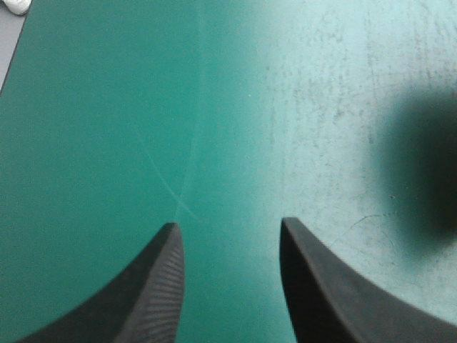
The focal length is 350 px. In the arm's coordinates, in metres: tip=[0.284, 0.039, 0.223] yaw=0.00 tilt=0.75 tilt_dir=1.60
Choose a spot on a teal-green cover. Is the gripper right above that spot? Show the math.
Teal-green cover: pixel (108, 106)
Going straight down, the gripper lands at: (235, 274)
Error right in the image ≈ -0.116 m
Error up in the image ≈ 0.154 m
Image right, in the arm's axes = (cos(yaw), sin(yaw)) = (cos(0.00), sin(0.00)) = (1.000, 0.000)
Image up, in the arm's axes = (-sin(yaw), cos(yaw)) = (0.000, 1.000)
Move = error right × image right + error up × image up = -0.116 × (1.000, 0.000) + 0.154 × (0.000, 1.000) = (-0.116, 0.154) m
Goal = tip + move = (0.284, 0.039) + (-0.116, 0.154) = (0.168, 0.193) m
Length of the move = √((-0.116)² + 0.154²) = 0.193 m
Lined up (within 0.02 m)? 0.193 ≥ 0.02, so no
